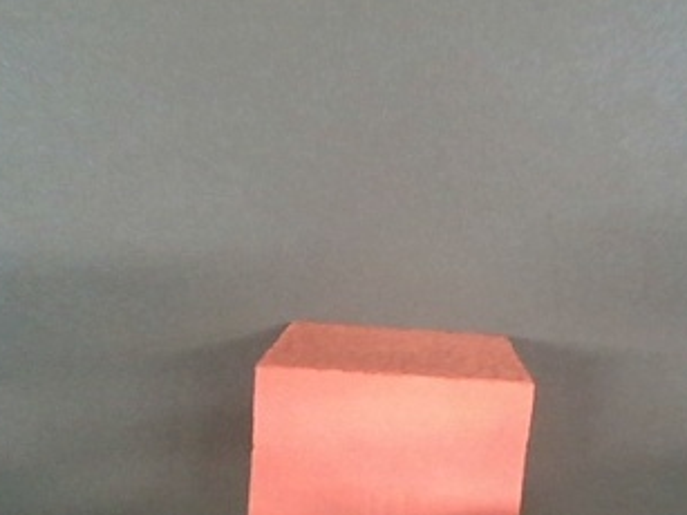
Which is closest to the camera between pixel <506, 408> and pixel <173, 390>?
Pixel <506, 408>
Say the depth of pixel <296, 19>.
9.1 inches
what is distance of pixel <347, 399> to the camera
7.0 inches
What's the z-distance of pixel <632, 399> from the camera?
9.1 inches
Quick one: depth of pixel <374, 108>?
9.1 inches
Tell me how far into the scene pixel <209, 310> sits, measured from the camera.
9.4 inches
